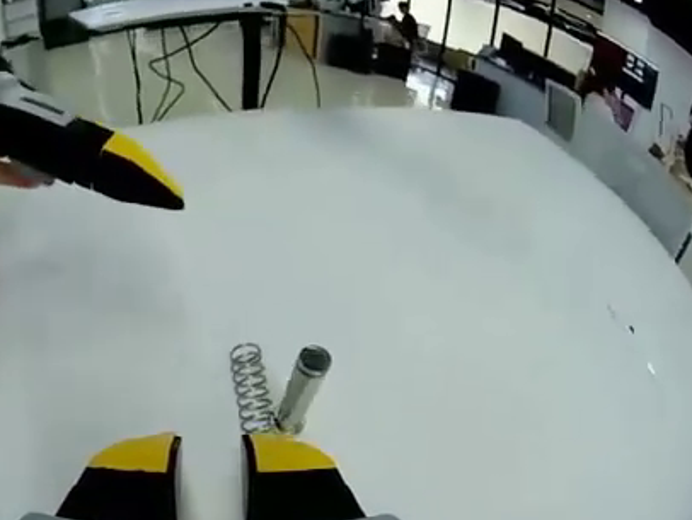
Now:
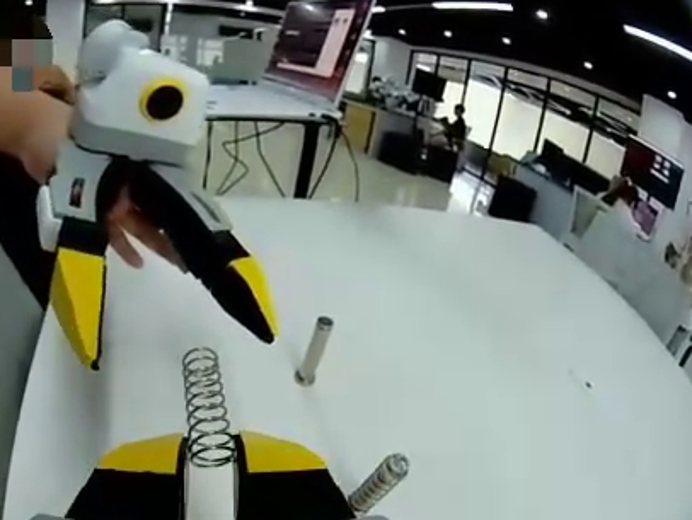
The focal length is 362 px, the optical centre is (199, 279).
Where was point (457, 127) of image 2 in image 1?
[407, 24]
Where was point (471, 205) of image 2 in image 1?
[429, 100]
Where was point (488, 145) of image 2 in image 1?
[441, 41]
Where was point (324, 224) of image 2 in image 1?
[286, 137]
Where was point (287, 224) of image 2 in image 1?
[235, 144]
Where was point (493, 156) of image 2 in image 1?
[447, 51]
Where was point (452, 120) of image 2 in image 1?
[400, 18]
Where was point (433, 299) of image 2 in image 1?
[451, 226]
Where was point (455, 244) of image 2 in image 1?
[451, 146]
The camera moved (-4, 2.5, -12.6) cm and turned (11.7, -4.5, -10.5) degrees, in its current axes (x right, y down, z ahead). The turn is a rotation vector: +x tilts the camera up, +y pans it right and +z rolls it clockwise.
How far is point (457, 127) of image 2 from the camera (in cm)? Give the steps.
Same point in image 1: (407, 24)
Lens distortion: too large to triangulate
Estimated depth ≈ 390.8 cm
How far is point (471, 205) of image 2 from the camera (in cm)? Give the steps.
Same point in image 1: (429, 100)
Lens distortion: too large to triangulate
Estimated depth ≈ 347.0 cm
